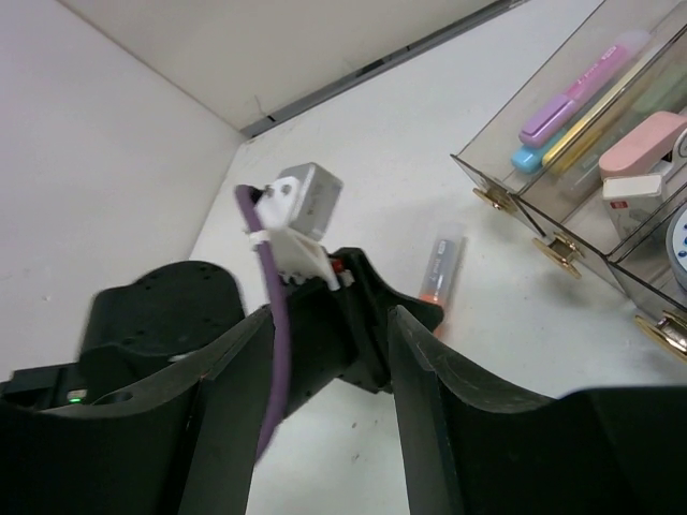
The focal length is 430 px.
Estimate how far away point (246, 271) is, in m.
0.638
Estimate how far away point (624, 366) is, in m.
0.251
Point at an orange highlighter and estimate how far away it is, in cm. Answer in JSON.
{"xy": [447, 251], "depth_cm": 36.9}
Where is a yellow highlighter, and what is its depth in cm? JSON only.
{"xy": [575, 142], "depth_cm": 30.3}
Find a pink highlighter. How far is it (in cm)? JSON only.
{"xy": [561, 107], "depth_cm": 32.9}
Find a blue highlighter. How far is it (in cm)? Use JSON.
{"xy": [526, 160], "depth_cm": 34.5}
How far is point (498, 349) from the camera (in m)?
0.310
